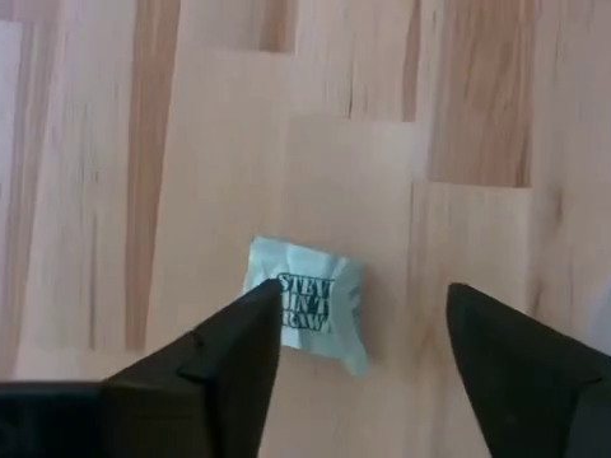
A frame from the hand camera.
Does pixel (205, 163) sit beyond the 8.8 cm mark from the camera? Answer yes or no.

yes

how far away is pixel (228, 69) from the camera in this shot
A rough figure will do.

~16 cm

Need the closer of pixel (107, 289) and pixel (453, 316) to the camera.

pixel (453, 316)

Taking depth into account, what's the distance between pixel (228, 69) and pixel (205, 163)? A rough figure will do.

~4 cm

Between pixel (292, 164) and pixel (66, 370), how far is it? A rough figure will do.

~11 cm

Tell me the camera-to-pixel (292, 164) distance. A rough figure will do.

~15 cm

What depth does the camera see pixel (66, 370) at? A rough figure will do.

~15 cm

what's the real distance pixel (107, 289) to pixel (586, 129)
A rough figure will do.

~19 cm

